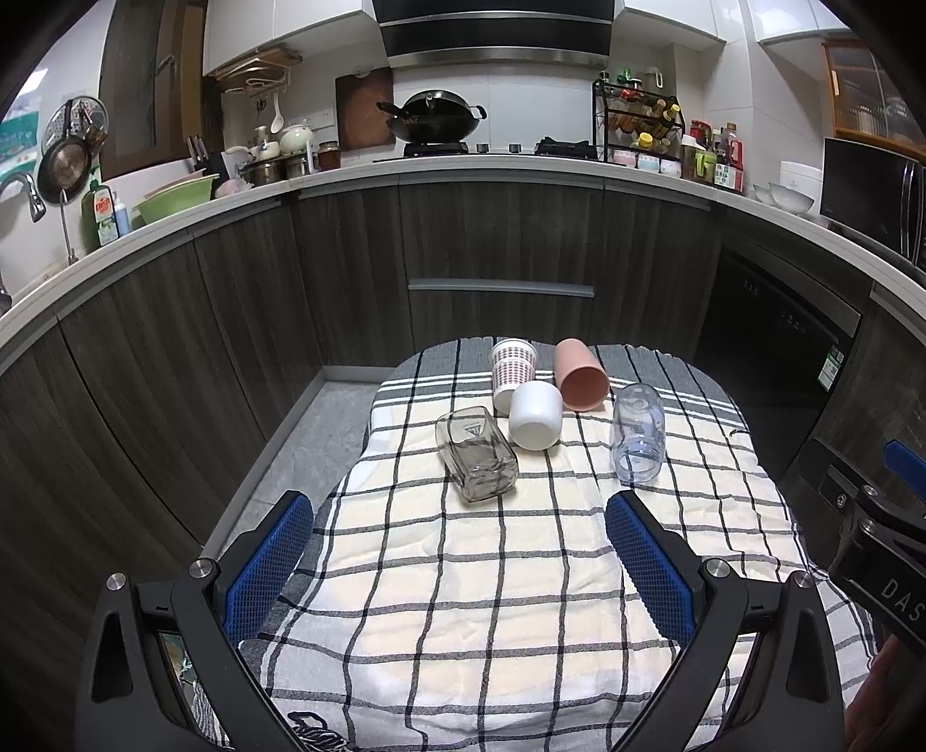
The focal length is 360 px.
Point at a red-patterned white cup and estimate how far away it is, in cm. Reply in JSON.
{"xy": [510, 370], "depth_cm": 47.5}
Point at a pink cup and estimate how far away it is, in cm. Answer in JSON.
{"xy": [580, 375], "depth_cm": 48.1}
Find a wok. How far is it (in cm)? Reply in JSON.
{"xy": [439, 118], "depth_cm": 89.7}
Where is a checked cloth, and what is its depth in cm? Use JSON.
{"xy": [463, 578], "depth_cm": 29.6}
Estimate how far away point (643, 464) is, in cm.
35.7
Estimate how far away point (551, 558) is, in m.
0.309
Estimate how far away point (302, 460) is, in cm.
106.9
